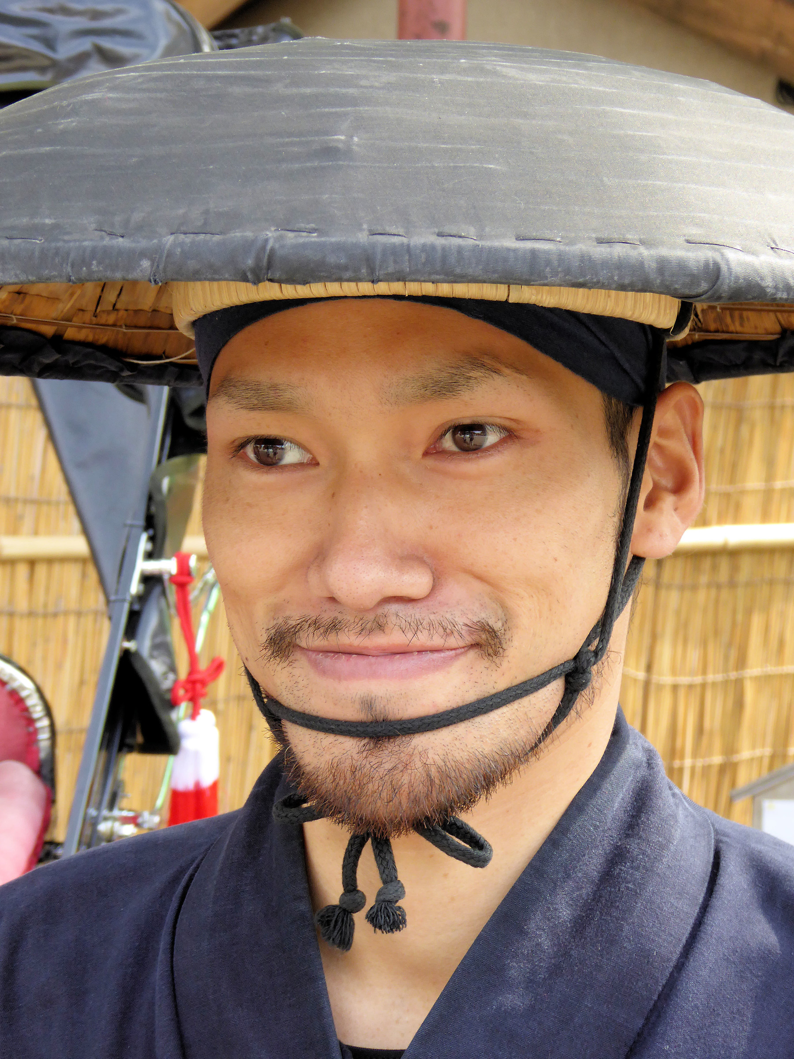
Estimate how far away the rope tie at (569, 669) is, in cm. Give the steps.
Edge pixels: (666, 333), (330, 943)
True size ≈ 23.9 cm
Size in pixels = √((666 - 330)² + (943 - 333)²) = 696 px
Focal length ≈ 2750 px
Depth = focal length × true size / size in pixels = 2750 × 23.9 / 696 = 94.4 cm
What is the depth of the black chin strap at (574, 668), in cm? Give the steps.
Edge pixels: (660, 336), (332, 944)
True size ≈ 23.7 cm
Size in pixels = √((660 - 332)² + (944 - 336)²) = 691 px
Depth = focal length × true size / size in pixels = 2750 × 23.7 / 691 = 94.3 cm
